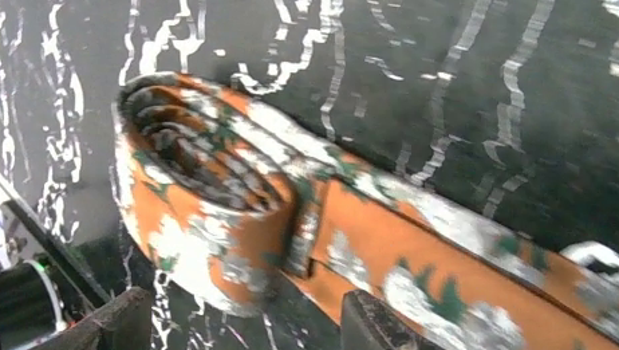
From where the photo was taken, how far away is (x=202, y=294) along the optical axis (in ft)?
0.713

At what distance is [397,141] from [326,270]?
5.2 centimetres

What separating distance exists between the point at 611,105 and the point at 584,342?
0.059 m

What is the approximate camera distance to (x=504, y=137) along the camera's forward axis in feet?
0.561

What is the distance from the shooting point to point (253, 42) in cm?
23.3

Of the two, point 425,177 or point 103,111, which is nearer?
point 425,177

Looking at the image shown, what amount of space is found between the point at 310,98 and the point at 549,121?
8.8 cm

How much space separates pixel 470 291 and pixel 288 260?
0.247 ft

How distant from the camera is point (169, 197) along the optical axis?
20.7cm

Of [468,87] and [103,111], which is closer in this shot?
[468,87]

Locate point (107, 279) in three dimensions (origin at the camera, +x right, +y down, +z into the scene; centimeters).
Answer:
(-14.0, 7.2, 39.0)

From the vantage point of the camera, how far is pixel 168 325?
0.344 meters

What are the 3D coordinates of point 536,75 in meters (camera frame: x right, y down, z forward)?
(0.060, -0.026, 0.161)

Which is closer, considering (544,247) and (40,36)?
(544,247)

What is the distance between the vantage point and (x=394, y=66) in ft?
0.627

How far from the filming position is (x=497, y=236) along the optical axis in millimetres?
174

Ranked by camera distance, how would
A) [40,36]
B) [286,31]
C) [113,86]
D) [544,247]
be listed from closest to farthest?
[544,247] → [286,31] → [113,86] → [40,36]

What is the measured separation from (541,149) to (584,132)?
0.040 feet

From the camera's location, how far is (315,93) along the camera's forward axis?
217 millimetres

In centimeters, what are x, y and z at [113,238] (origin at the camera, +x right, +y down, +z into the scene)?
(-12.7, 4.1, 36.6)

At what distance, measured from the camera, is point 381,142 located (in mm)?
202

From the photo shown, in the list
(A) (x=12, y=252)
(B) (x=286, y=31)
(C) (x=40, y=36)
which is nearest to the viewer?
(B) (x=286, y=31)
